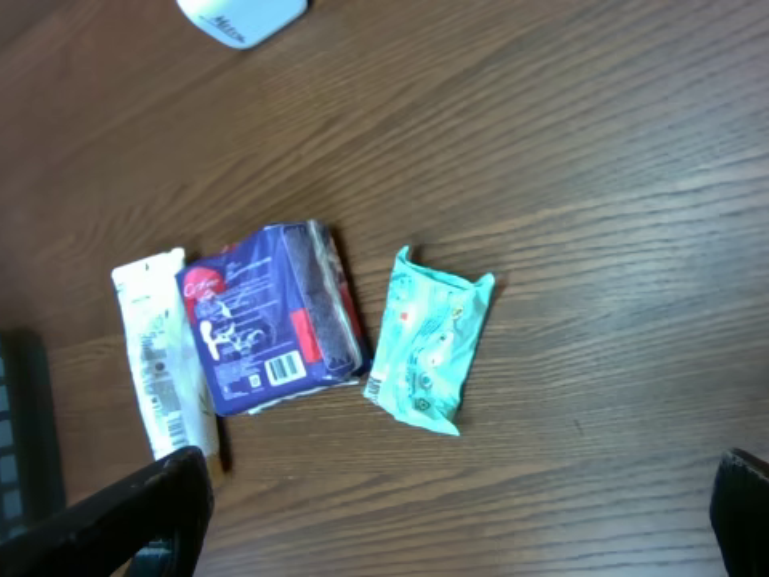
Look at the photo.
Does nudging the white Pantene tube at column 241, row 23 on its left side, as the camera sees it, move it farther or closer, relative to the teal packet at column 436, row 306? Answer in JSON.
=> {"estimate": "closer"}
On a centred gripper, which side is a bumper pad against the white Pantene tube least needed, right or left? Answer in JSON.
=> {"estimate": "right"}
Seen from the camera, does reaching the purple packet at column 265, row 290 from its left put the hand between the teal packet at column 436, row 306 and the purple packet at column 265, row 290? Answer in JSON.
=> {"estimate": "no"}
